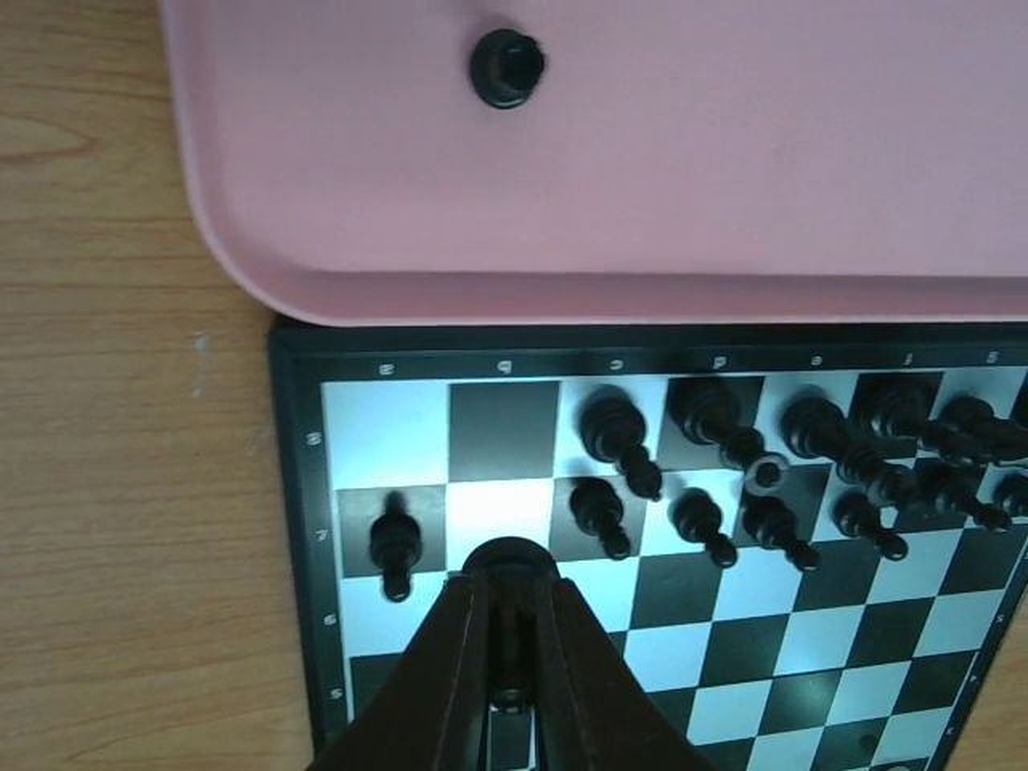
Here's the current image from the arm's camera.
What is the longest measurement of the tiny black pawn @ column 394, row 550? Reply in plain English.
Answer: I'd guess 30 mm.
Not the length, the width: how wide is the tiny black pawn @ column 394, row 550? Reply in plain English.
Answer: Best guess: 15 mm.
closer to camera: the board @ column 847, row 665 or the pink tray @ column 730, row 159? Reply in plain English.
Answer: The pink tray.
